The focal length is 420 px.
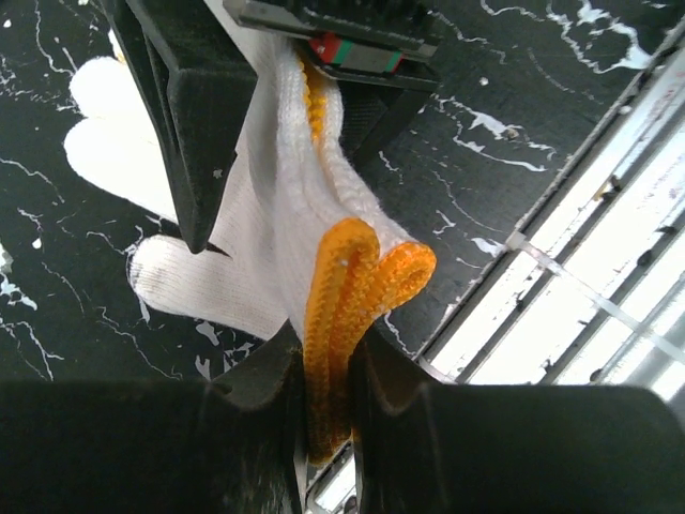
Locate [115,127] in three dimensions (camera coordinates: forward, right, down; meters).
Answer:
(0.219, -0.115, -0.070)

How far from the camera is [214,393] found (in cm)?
4.0

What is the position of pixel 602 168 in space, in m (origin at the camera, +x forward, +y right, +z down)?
(0.188, 0.121, -0.042)

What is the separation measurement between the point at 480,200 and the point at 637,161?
0.231 feet

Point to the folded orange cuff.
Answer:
(359, 281)

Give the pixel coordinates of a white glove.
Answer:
(273, 252)

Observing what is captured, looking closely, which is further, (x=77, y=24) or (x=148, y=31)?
(x=77, y=24)

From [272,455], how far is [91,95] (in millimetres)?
234

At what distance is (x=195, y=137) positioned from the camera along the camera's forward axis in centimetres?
11.3

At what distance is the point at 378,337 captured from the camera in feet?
0.355

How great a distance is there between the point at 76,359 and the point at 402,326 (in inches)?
6.93

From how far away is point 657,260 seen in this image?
7.22 inches

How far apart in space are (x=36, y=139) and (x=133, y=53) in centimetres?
13.9

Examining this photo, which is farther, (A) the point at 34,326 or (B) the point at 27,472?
(A) the point at 34,326

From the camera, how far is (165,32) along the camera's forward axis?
0.324 ft

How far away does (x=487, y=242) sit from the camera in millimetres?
195

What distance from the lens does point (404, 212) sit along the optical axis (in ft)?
0.657

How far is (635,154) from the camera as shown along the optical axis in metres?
0.186

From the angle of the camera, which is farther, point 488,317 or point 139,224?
point 139,224
